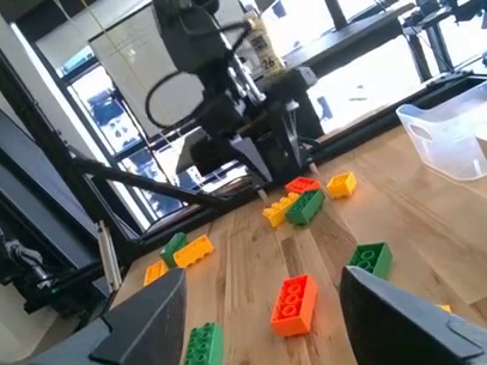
### Suppose a lens blur is added that grows stronger with distance from the camera. Which of the orange block at pixel [291, 315] or the yellow-orange block at pixel [198, 249] would be less blurred?
[A] the yellow-orange block
[B] the orange block
B

### If the yellow-orange block at pixel [198, 249] were pushed toward the right edge of the photo, would it get horizontally farther from the orange block at pixel [291, 315]?
[A] no
[B] yes
A

### If your eyes travel down the frame, which of the yellow-orange block at pixel [198, 249] or the orange block at pixel [291, 315] is the final one they meet?
[A] the yellow-orange block
[B] the orange block
B

### From the camera's view, is the claim 'the orange block at pixel [291, 315] is not right of the yellow-orange block at pixel [198, 249]' mistaken?
[A] yes
[B] no
A

